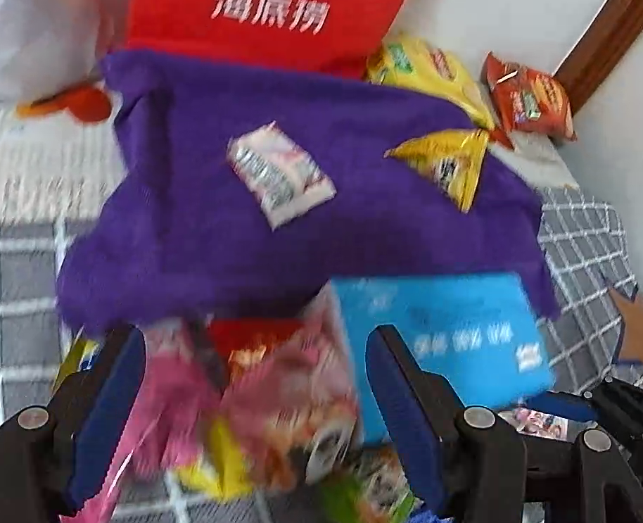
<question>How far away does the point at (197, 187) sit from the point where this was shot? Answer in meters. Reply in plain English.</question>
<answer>Relative to the camera, the point at (197, 187) sits at a depth of 0.289 m.</answer>
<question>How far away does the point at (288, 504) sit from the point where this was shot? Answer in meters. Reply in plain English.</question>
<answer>Relative to the camera, the point at (288, 504) sits at a depth of 0.210 m.</answer>
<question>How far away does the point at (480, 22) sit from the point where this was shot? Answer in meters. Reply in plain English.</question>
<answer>Relative to the camera, the point at (480, 22) sits at a depth of 0.505 m.</answer>
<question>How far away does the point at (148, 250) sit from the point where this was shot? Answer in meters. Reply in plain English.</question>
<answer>Relative to the camera, the point at (148, 250) sits at a depth of 0.214 m.</answer>
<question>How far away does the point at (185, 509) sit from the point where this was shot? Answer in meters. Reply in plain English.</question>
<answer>Relative to the camera, the point at (185, 509) sits at a depth of 0.188 m.</answer>
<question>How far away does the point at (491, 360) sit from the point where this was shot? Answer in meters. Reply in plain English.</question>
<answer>Relative to the camera, the point at (491, 360) sits at a depth of 0.240 m.</answer>
